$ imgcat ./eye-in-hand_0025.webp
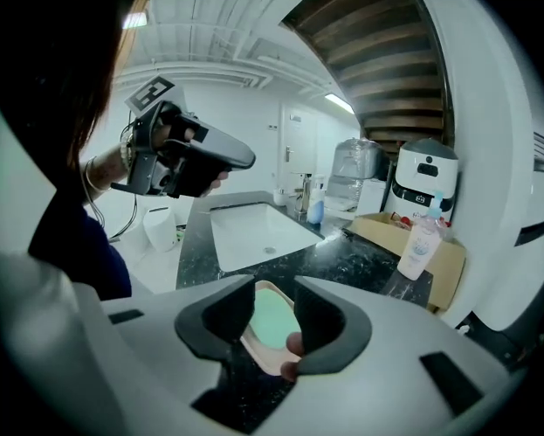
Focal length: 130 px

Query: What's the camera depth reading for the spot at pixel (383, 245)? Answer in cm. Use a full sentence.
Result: The picture puts the spot at pixel (383, 245) at a depth of 50.1 cm.
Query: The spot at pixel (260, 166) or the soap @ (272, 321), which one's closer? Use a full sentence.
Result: Between the soap @ (272, 321) and the spot at pixel (260, 166), the one that comes first in depth is the soap @ (272, 321).
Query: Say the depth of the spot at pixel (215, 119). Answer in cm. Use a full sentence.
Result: The distance from the camera to the spot at pixel (215, 119) comes out to 174.2 cm.
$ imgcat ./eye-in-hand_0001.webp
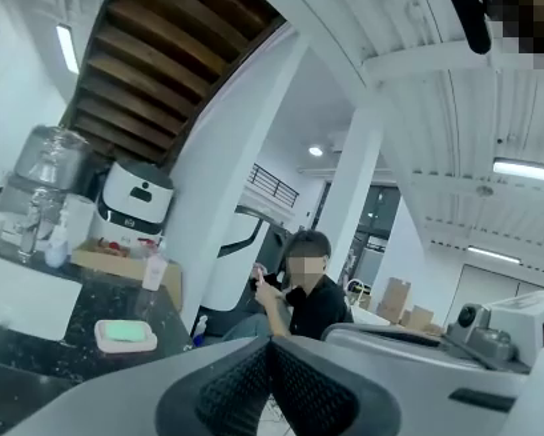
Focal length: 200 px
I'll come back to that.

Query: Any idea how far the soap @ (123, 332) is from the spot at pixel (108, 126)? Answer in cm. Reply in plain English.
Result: Straight-line distance, the soap @ (123, 332) to the spot at pixel (108, 126): 259.1 cm.
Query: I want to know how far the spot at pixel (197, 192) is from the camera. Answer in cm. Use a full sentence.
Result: The picture puts the spot at pixel (197, 192) at a depth of 142.3 cm.
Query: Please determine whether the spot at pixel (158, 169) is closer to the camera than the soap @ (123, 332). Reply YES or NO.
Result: NO
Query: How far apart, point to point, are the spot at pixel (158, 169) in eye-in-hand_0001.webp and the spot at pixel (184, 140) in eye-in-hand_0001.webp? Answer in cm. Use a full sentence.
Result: As the crow flies, the spot at pixel (158, 169) in eye-in-hand_0001.webp to the spot at pixel (184, 140) in eye-in-hand_0001.webp is 130.4 cm.
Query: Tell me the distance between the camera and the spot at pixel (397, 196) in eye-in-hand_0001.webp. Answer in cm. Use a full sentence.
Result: Judging by eye, the spot at pixel (397, 196) in eye-in-hand_0001.webp is 604.8 cm from the camera.
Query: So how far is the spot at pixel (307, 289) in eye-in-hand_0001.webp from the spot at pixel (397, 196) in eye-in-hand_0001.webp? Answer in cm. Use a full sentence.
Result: Going straight from the spot at pixel (307, 289) in eye-in-hand_0001.webp to the spot at pixel (397, 196) in eye-in-hand_0001.webp covers 658.8 cm.
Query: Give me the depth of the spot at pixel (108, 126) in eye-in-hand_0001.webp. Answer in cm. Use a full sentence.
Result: Relative to the camera, the spot at pixel (108, 126) in eye-in-hand_0001.webp sits at a depth of 186.5 cm.
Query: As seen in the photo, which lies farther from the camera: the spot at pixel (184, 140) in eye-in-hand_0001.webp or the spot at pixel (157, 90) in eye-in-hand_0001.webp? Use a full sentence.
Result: Given the spot at pixel (184, 140) in eye-in-hand_0001.webp and the spot at pixel (157, 90) in eye-in-hand_0001.webp, the farther one from the lens is the spot at pixel (184, 140) in eye-in-hand_0001.webp.
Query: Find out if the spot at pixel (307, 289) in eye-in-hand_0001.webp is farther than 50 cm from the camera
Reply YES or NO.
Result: YES
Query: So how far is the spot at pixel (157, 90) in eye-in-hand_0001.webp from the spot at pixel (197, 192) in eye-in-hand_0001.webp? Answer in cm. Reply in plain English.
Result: Straight-line distance, the spot at pixel (157, 90) in eye-in-hand_0001.webp to the spot at pixel (197, 192) in eye-in-hand_0001.webp: 124.9 cm.
